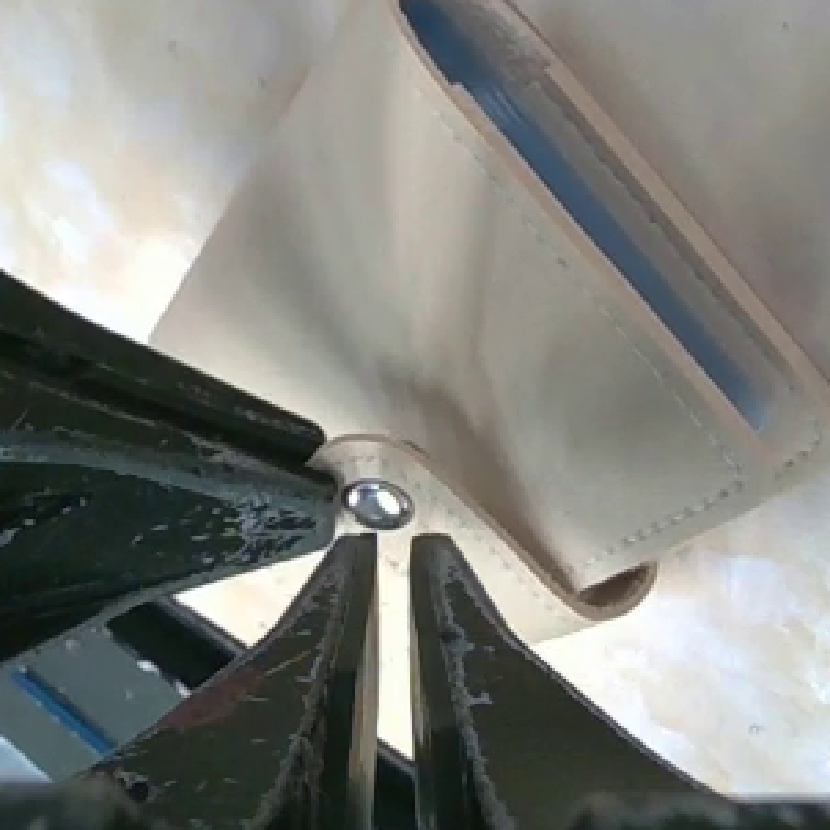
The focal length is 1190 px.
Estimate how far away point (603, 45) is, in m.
0.136
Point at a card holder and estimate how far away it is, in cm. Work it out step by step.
Position in the image: (463, 287)
Opposite edges: (273, 135), (815, 467)
Apparent span = sqrt((815 - 273)^2 + (467 - 135)^2) = 636 px
Actual span: about 7.7 cm
Depth = focal length * actual span / apparent span = 1190 * 7.7 / 636 = 14.4 cm
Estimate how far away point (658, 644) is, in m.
0.184
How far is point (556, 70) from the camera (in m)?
0.139
